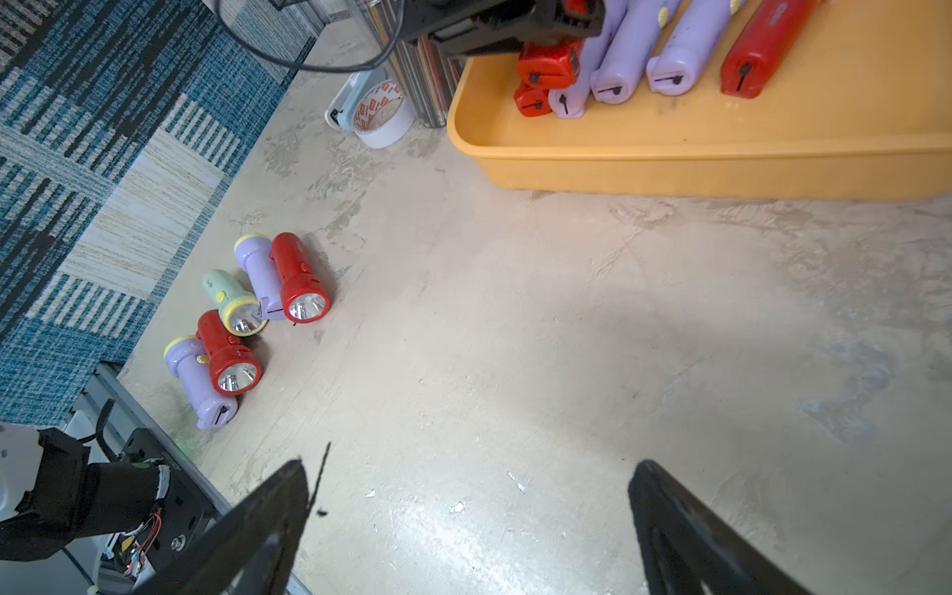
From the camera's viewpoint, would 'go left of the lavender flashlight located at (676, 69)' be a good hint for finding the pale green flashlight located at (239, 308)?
Yes
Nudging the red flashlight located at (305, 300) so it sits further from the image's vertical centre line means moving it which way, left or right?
Left
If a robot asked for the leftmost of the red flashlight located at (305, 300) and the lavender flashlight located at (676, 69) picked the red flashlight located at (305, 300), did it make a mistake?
No
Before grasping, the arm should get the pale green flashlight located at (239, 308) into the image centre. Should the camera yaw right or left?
Left
